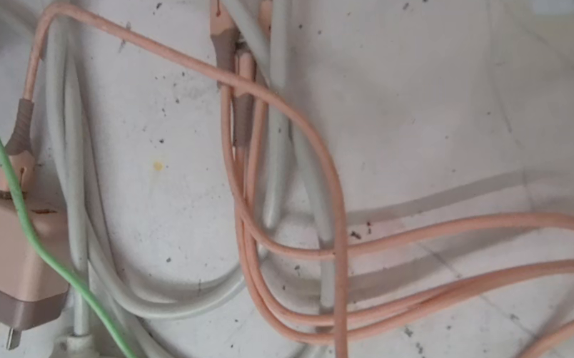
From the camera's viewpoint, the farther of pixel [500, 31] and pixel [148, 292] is pixel [148, 292].
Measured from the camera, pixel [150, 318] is 19.4 centimetres away.
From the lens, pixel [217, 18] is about 17.8 centimetres away.
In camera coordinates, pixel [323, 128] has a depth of 17.4 centimetres.
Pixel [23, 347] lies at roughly 21.4 centimetres from the camera.
